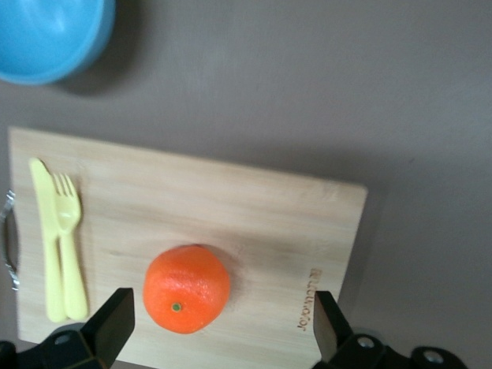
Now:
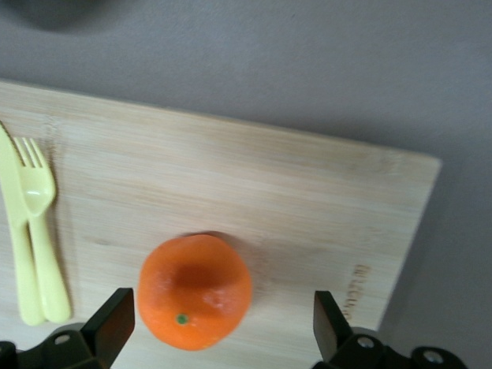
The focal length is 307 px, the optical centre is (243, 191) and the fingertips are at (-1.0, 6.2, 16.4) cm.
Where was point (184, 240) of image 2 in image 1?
[179, 250]
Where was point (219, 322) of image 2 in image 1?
[205, 310]
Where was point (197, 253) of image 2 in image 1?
[188, 259]
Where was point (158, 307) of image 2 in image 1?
[158, 298]
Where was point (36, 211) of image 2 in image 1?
[66, 229]
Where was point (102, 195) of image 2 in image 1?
[117, 216]
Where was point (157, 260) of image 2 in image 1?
[158, 264]
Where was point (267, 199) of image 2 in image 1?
[241, 218]
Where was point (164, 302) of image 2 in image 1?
[163, 294]
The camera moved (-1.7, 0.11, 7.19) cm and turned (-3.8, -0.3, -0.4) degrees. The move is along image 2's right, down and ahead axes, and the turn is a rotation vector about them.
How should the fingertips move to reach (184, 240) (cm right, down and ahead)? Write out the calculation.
Same point in image 1: (179, 250)
Lens distortion: small
With the camera's turn undone = (179, 250) rotated by (3.8, 0.3, 0.4) degrees = (181, 229)
Disparity in y = 229 - 240 = -11 px
Pixels from centre = 229 - 191 = 38 px
Depth = (focal length · move down - pixels from centre · move ahead) / disparity = (307 · 0.11 - 38 · 7.19) / (-11) = (33.77 - 273.22) / (-11) = -239.45 / (-11) = 21.8 cm
Right of the camera = (x - centre x) · depth / focal length = (184 - 243) · 21.8 / 307 = -4.2 cm
Down from the camera = (y - centre y) · depth / focal length = (240 - 191) · 21.8 / 307 = 3.5 cm
Offset = (right, down, depth) - fingertips = (-4.2, 3.5, 21.8) - (-1.0, 6.2, 16.4) = (-3.2, -2.7, 5.4) cm
Between the fingers? no
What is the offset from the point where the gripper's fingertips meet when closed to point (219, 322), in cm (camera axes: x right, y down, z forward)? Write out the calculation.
Same point in image 1: (205, 310)
Lens distortion: small
With the camera's turn undone = (205, 310) rotated by (3.8, 0.3, 0.4) degrees = (207, 287)
Disparity in y = 287 - 322 = -35 px
Pixels from centre = 287 - 191 = 96 px
Depth = (focal length · move down - pixels from centre · move ahead) / disparity = (307 · 0.11 - 96 · 7.19) / (-35) = (33.77 - 690.24) / (-35) = -656.47 / (-35) = 18.8 cm
Right of the camera = (x - centre x) · depth / focal length = (219 - 243) · 18.8 / 307 = -1.5 cm
Down from the camera = (y - centre y) · depth / focal length = (322 - 191) · 18.8 / 307 = 8.0 cm
Offset = (right, down, depth) - fingertips = (-1.5, 8.0, 18.8) - (-1.0, 6.2, 16.4) = (-0.5, 1.8, 2.4) cm
Between the fingers? no
